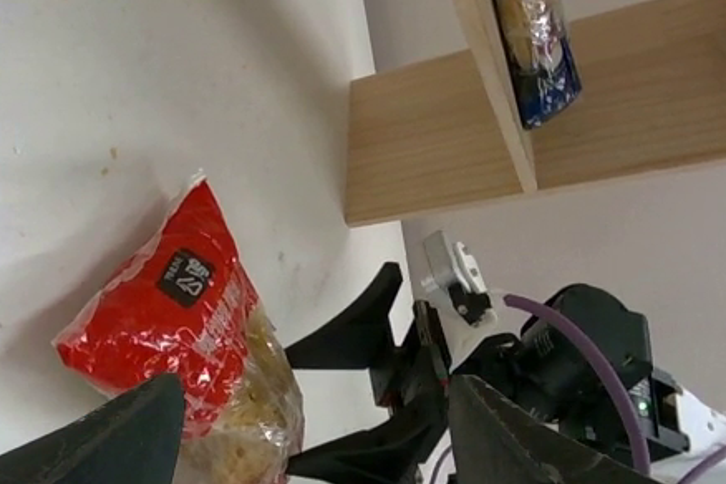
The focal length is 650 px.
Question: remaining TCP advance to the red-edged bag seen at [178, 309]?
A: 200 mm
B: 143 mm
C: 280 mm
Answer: B

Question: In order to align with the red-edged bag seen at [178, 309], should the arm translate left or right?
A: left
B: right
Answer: A

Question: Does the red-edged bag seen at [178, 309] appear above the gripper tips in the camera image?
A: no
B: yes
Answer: B

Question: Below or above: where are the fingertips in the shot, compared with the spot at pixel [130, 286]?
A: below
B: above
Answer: A

